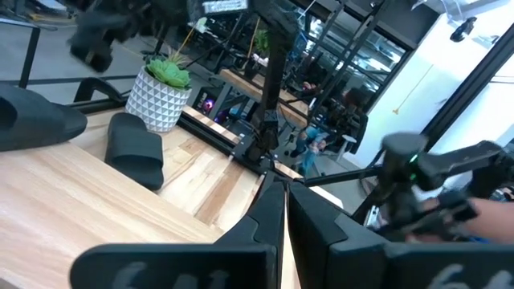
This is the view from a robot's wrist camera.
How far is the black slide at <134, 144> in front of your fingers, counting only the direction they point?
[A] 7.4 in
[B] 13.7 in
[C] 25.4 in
B
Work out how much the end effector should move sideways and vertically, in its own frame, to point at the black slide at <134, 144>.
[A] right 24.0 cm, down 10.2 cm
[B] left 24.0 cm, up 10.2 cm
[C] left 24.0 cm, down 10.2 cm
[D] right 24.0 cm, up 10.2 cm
C
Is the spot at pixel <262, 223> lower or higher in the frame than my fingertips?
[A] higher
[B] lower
B
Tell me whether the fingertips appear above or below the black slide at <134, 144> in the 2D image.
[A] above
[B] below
B
